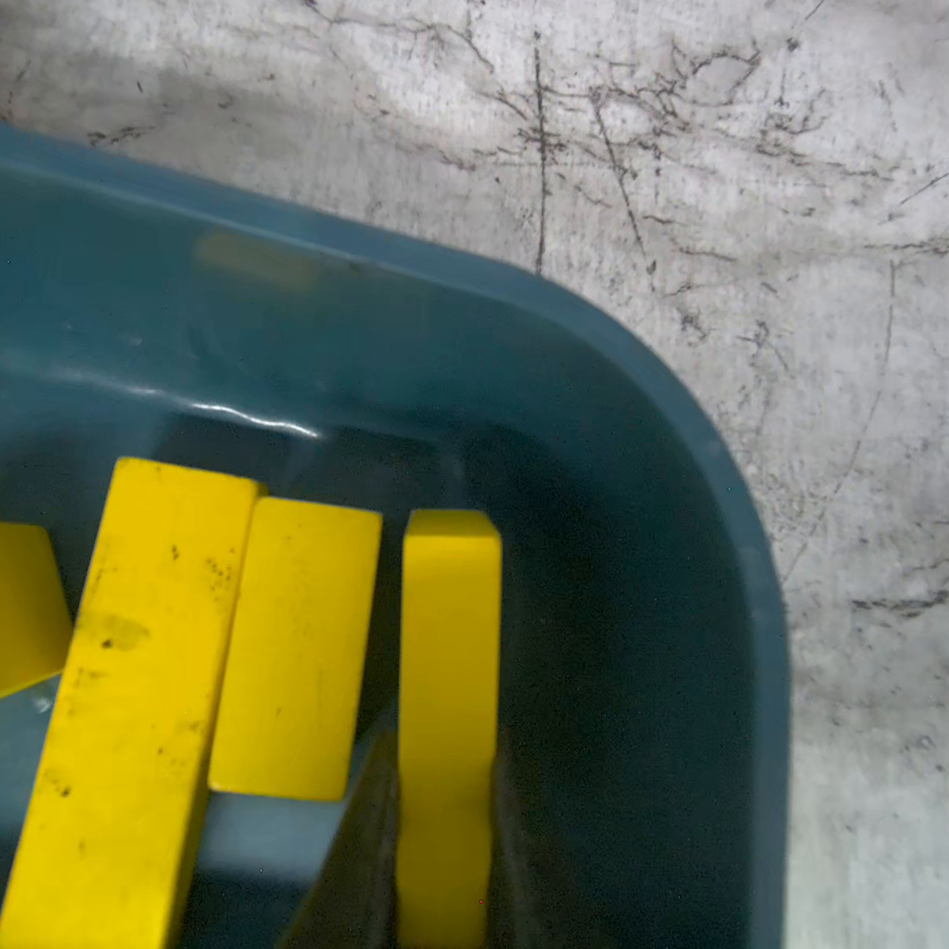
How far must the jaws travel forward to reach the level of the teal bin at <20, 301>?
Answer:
3.9 cm
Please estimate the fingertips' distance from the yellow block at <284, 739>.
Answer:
3.0 cm
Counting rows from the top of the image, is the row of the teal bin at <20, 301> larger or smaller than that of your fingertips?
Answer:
smaller
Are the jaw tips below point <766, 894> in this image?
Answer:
no
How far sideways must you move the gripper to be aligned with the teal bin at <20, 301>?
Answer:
left by 8.2 cm
